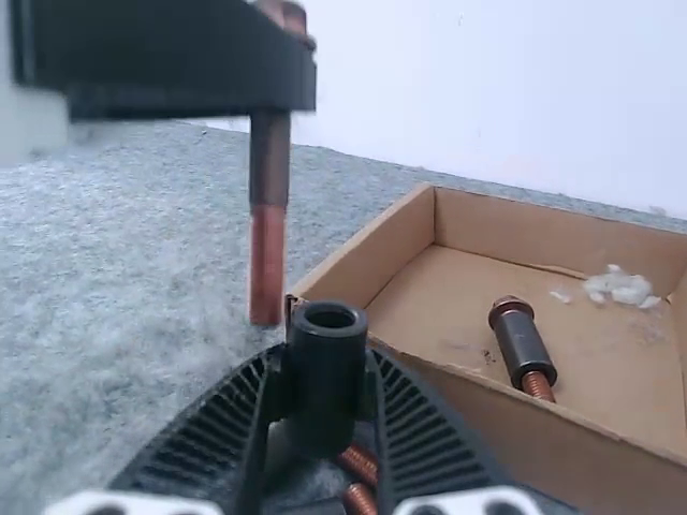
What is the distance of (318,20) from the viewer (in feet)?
1.637

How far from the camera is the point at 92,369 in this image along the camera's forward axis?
224 millimetres

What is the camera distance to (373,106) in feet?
1.705

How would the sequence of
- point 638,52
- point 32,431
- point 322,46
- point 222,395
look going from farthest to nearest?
point 322,46, point 638,52, point 32,431, point 222,395

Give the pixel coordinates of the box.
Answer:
[451,370]

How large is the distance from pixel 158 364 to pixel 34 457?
0.061 meters

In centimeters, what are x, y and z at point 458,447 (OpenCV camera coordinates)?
(1.9, 3.4, 8.8)

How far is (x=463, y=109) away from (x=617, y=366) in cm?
30.9

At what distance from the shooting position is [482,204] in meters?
0.333

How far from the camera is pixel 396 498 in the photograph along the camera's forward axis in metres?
0.077

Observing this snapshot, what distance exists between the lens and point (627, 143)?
0.437 m

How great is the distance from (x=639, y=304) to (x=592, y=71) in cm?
22.7

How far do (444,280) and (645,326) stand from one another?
11.7 centimetres

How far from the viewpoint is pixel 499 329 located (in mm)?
248

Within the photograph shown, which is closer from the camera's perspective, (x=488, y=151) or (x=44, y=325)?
(x=44, y=325)

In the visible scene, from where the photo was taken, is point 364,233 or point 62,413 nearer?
point 62,413

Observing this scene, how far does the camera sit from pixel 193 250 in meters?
0.328

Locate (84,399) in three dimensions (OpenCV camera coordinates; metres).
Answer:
(-0.115, 0.061, 0.208)

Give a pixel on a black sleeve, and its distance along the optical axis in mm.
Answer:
[327,359], 115 mm

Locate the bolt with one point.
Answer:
(266, 215)
